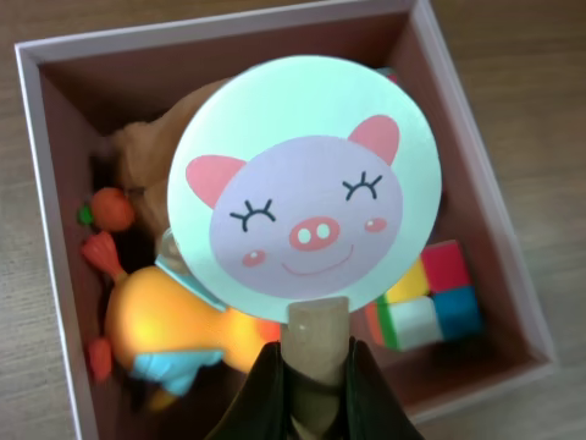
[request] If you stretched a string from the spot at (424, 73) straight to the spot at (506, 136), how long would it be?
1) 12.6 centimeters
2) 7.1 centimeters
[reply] 1
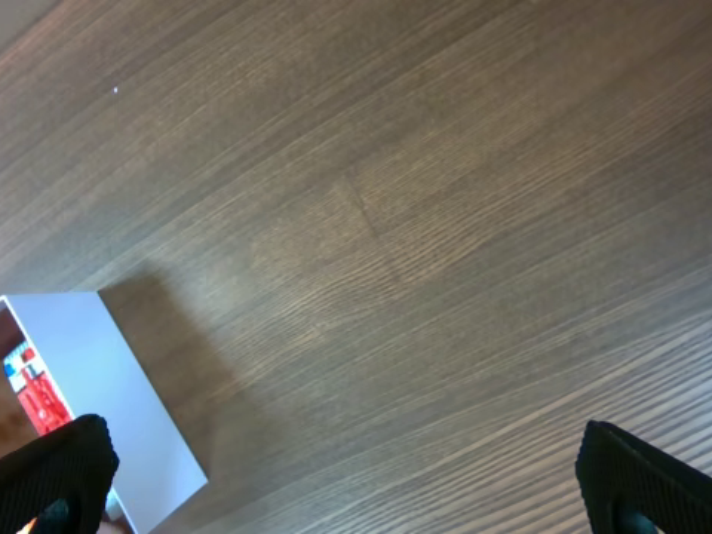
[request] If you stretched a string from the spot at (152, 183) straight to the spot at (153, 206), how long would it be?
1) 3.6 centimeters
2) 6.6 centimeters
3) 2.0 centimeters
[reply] 3
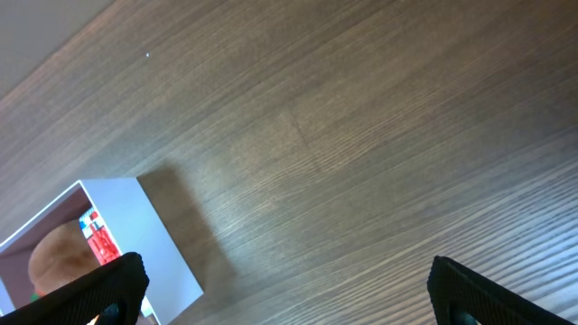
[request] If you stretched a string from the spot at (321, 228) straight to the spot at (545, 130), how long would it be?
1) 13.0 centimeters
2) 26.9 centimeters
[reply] 2
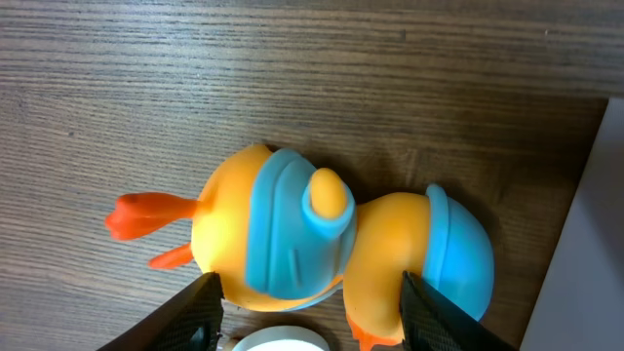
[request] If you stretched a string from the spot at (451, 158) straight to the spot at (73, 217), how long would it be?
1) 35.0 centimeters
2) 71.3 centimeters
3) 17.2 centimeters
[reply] 3
